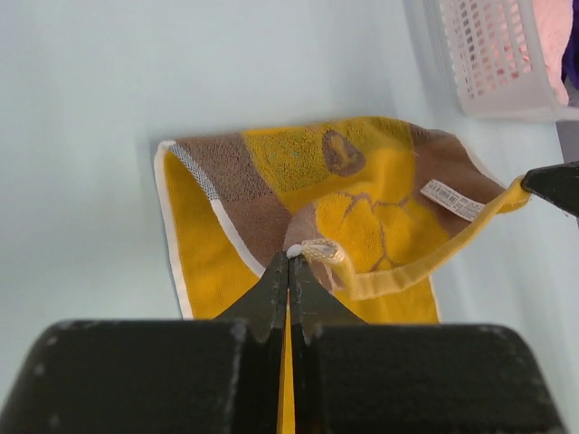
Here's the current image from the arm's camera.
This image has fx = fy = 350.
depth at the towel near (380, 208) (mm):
277
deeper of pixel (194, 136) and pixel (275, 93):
pixel (275, 93)
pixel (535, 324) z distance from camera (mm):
477
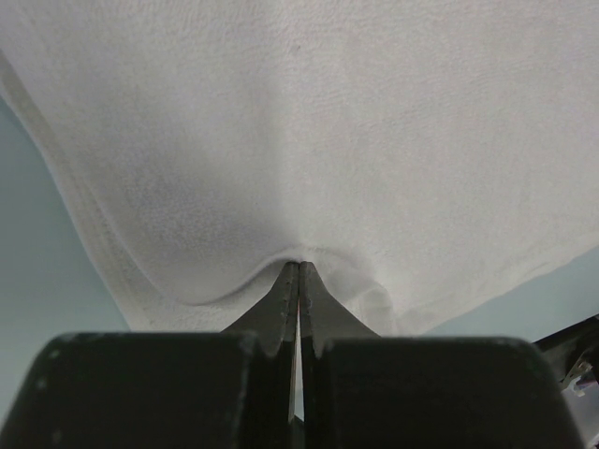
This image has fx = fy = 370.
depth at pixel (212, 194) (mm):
124
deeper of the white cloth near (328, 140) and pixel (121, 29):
white cloth near (328, 140)
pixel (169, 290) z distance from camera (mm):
140
